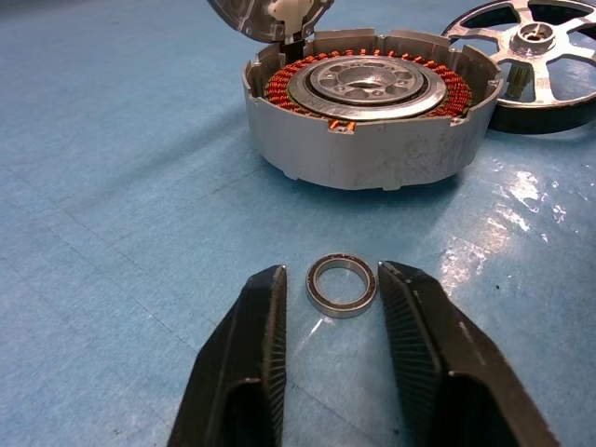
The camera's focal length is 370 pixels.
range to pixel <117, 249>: 124 millimeters
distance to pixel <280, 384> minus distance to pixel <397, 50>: -90 millimeters
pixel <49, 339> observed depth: 100 millimeters
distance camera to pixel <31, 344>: 100 millimeters
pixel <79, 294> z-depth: 111 millimeters
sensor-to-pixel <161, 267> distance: 117 millimeters
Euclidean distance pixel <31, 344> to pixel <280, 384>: 72 millimeters
